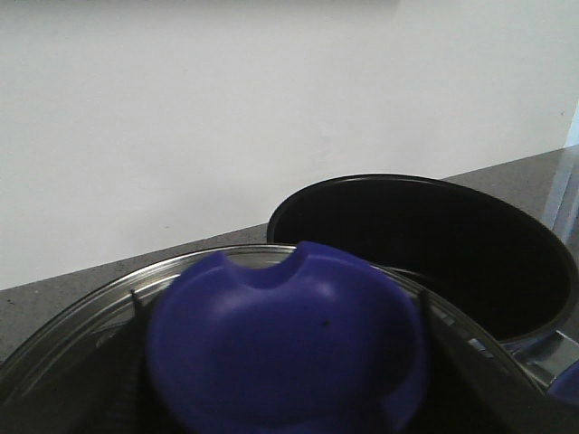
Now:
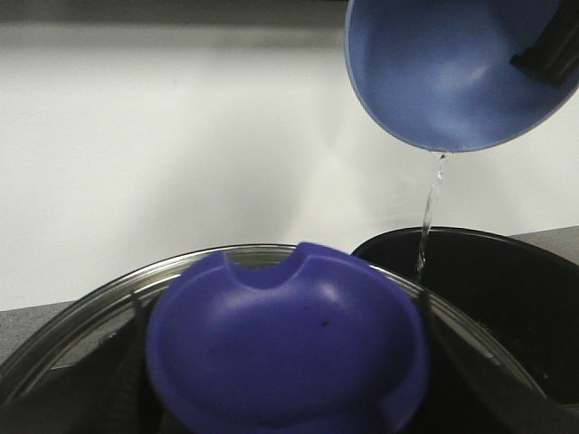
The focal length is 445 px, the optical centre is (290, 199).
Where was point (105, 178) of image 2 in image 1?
out of view
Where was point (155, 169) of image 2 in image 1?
[47, 143]
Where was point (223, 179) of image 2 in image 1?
[131, 149]
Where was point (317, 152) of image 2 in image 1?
[234, 112]
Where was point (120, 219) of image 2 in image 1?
[13, 204]
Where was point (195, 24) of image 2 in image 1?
out of view
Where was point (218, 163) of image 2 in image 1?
[123, 131]
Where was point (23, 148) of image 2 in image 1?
out of view
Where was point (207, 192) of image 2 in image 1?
[115, 164]
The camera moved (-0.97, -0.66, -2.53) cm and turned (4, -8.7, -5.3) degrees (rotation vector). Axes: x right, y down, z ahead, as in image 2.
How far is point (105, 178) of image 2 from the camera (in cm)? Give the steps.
Same point in image 1: out of view, so can't triangulate
Estimated depth ≈ 43.3 cm
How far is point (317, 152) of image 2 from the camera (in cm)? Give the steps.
Same point in image 1: (234, 112)
Lens distortion: small
With the camera's turn undone = (234, 112) rotated by (-4, 8.7, 5.3) degrees = (309, 143)
Disparity in y = 143 - 152 = -9 px, too small to triangulate
Estimated depth ≈ 49.2 cm
